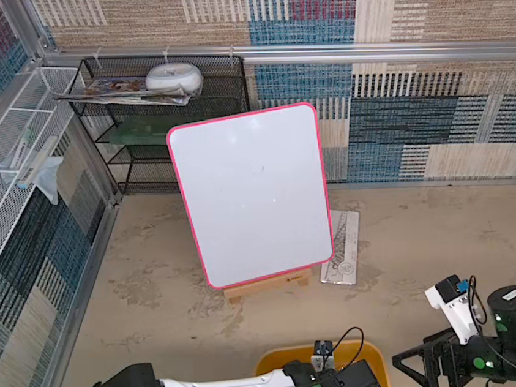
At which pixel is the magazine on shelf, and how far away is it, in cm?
(104, 91), 92.5 cm
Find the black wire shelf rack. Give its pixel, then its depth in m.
(129, 105), 0.815 m
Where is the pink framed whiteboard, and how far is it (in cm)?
(260, 176), 89.4 cm
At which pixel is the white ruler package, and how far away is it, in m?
(341, 268), 1.056 m
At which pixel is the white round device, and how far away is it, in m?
(182, 78), 0.901 m
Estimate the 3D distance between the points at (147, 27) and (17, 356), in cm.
67.9
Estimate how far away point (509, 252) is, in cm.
109.9
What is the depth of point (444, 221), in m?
1.166
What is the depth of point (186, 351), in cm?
94.4
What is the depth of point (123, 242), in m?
1.123
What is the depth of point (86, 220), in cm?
115.4
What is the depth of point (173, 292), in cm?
103.9
